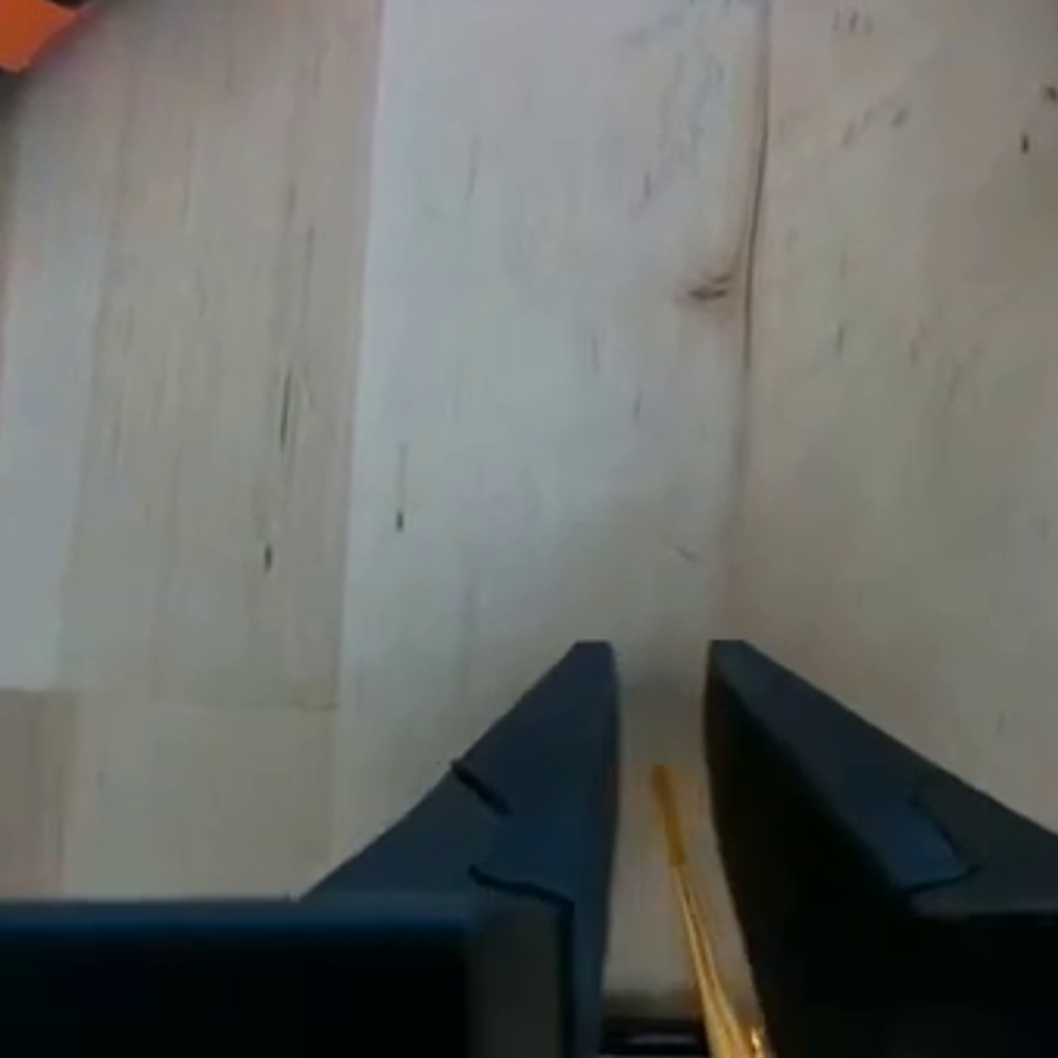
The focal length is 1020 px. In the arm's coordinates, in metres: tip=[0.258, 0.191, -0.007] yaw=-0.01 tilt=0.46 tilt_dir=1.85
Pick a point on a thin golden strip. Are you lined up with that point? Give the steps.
Thin golden strip: at (681, 825)
Where the gripper would land: (681, 693)
Error right in the image ≈ 0.000 m
Error up in the image ≈ -0.014 m
Image right, in the arm's axes = (cos(yaw), sin(yaw)) = (cos(-0.01), sin(-0.01)) = (1.000, -0.010)
Image up, in the arm's axes = (-sin(yaw), cos(yaw)) = (0.010, 1.000)
Move = error right × image right + error up × image up = 0.000 × (1.000, -0.010) + (-0.014) × (0.010, 1.000) = (0.000, -0.014) m
Goal = tip + move = (0.258, 0.191) + (0.000, -0.014) = (0.258, 0.177) m
Distance to move = √(0.000² + (-0.014)²) = 0.014 m
Lined up (within 0.02 m)? 0.014 < 0.02, so yes
